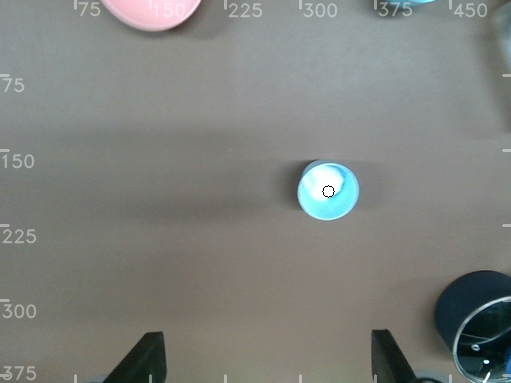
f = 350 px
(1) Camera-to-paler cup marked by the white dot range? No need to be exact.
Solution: 21 inches
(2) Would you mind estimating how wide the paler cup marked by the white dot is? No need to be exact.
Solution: 3 inches
